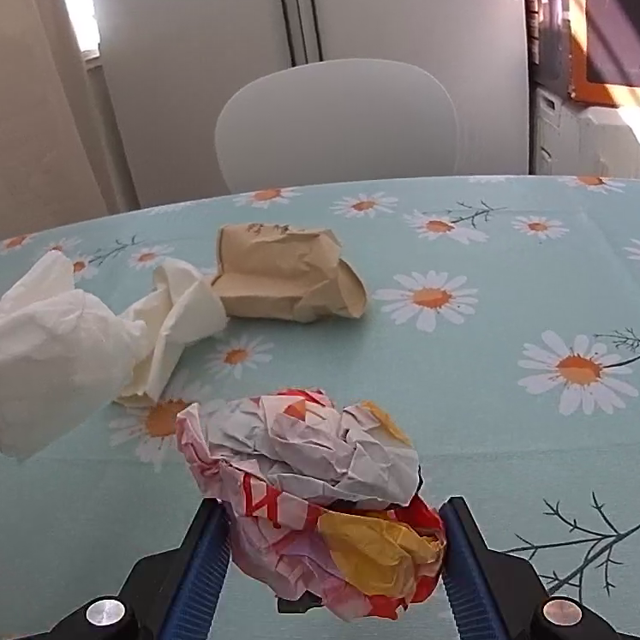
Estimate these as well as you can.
Input: In a left-right mirrored copy of this photo, which side shows the cream crumpled paper at [174, 325], left or right?
1) right 2) left
Output: 1)
Input: Suppose a robot must pull the light blue daisy-print cloth at [637, 325], not push it, so it ends up further off-centre in the image. Which side of the light blue daisy-print cloth at [637, 325] should the gripper hold, right or left?
1) left 2) right
Output: 2)
